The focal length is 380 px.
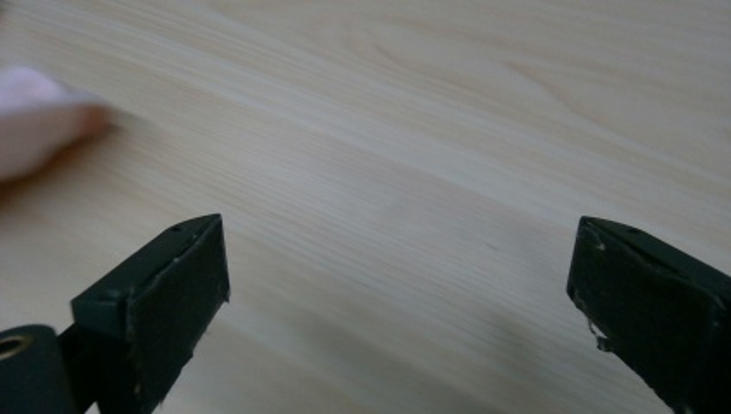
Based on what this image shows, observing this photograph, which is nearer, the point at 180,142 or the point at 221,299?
the point at 221,299

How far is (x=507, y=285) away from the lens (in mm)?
124

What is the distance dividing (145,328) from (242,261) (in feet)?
0.25

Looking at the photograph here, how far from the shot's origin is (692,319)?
0.06 metres

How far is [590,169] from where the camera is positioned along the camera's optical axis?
0.464 ft

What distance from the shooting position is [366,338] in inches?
4.69

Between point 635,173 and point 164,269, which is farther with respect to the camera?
point 635,173

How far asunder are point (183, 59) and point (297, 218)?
114mm

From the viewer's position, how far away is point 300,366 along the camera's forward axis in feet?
0.38

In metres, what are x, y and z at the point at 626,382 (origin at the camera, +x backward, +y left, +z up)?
(-0.109, -0.076, -0.051)

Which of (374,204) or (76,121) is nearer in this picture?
(374,204)

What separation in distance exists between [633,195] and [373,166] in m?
0.10

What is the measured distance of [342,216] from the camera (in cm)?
14.0

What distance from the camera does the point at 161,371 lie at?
65 millimetres

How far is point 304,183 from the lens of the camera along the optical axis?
0.15 meters

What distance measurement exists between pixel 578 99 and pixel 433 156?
0.07m

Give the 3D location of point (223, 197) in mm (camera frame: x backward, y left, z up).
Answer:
(-148, 56, 4)
